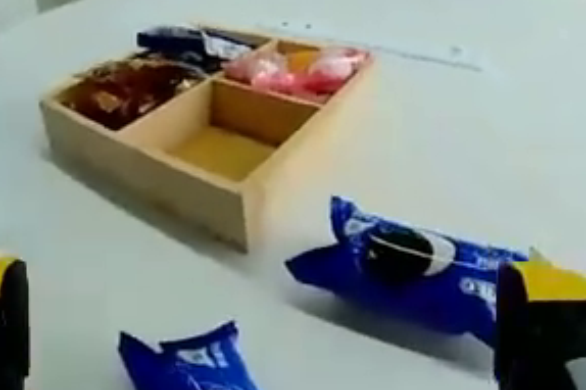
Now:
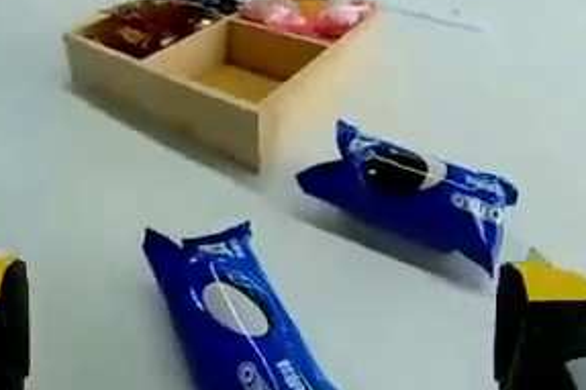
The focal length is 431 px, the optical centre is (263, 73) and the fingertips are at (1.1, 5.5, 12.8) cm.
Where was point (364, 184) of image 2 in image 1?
[362, 272]
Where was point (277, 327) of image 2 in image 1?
out of view
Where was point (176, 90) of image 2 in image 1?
[153, 166]
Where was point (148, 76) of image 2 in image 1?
[123, 149]
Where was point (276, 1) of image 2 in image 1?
[263, 55]
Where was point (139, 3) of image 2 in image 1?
[115, 65]
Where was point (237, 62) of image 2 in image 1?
[224, 123]
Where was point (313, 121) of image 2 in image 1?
[307, 184]
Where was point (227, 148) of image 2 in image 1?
[212, 225]
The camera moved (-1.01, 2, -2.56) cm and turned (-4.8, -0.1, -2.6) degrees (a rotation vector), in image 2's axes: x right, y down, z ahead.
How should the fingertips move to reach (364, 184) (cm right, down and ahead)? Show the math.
Same point in image 1: (362, 272)
Lens distortion: too large to triangulate
Depth by eye ≈ 20.6 cm
Right of the camera ≈ 5.0 cm
Down from the camera ≈ 5.6 cm
Offset = (right, down, depth) − fingertips = (5.0, 5.6, 20.6) − (1.1, 5.5, 12.8) = (3.9, 0.1, 7.8) cm
Is that point where the fingertips would close? no
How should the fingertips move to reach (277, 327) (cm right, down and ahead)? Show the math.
Same point in image 1: out of view, so can't triangulate
Depth by eye ≈ 13.6 cm
Right of the camera ≈ 0.5 cm
Down from the camera ≈ 9.2 cm
Offset = (right, down, depth) − fingertips = (0.5, 9.2, 13.6) − (1.1, 5.5, 12.8) = (-0.6, 3.7, 0.8) cm
Is that point where the fingertips would close? no
